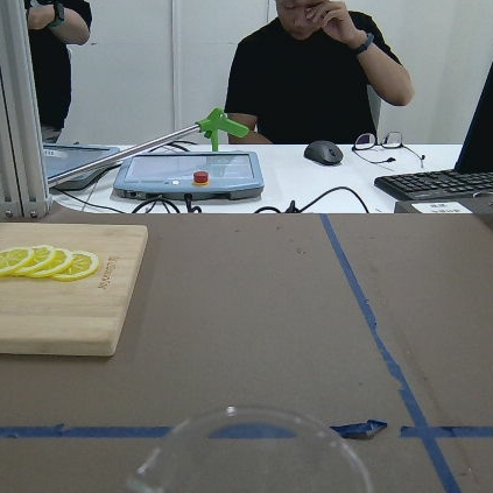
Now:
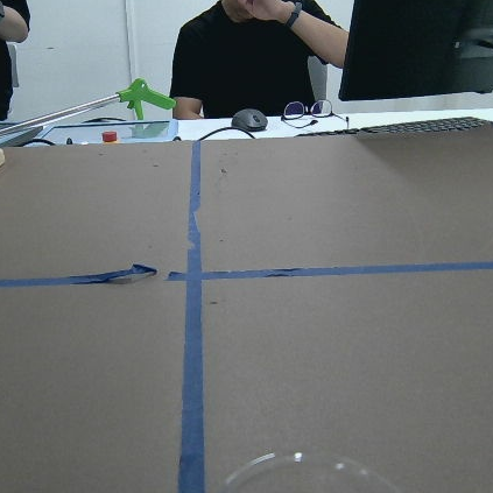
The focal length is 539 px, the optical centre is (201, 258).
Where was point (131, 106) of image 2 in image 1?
[208, 135]
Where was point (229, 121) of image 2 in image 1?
[301, 151]
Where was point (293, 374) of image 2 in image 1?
out of view
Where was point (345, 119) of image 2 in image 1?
[420, 156]
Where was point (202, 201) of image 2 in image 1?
[375, 313]
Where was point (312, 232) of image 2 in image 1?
out of view
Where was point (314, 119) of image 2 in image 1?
[387, 153]
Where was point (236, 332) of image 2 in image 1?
out of view
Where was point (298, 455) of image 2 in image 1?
out of view
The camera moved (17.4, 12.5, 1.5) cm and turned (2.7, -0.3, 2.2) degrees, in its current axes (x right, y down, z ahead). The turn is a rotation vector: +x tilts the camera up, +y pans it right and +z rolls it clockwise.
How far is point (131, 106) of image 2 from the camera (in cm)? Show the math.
Same point in image 1: (208, 135)
Lens distortion: small
With the camera's turn undone = (208, 135) rotated by (-2.7, 0.3, -2.2) degrees = (207, 161)
Shift in x = 207 - 131 = 76 px
Pixels from centre = 207 - 201 = 6 px
Depth = (focal length * move right - pixels from centre * move ahead) / shift = (539 * 17.4 - 6 * 1.5) / 76 = (9378.6 - 9) / 76 = 9369.6 / 76 = 123.3 cm
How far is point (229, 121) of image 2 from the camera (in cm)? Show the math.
Same point in image 1: (301, 151)
Lens distortion: small
With the camera's turn undone = (301, 151) rotated by (-2.7, 0.3, -2.2) degrees = (299, 173)
Shift in x = 299 - 229 = 70 px
Pixels from centre = 299 - 201 = 98 px
Depth = (focal length * move right - pixels from centre * move ahead) / shift = (539 * 17.4 - 98 * 1.5) / 70 = (9378.6 - 147) / 70 = 9231.6 / 70 = 131.9 cm
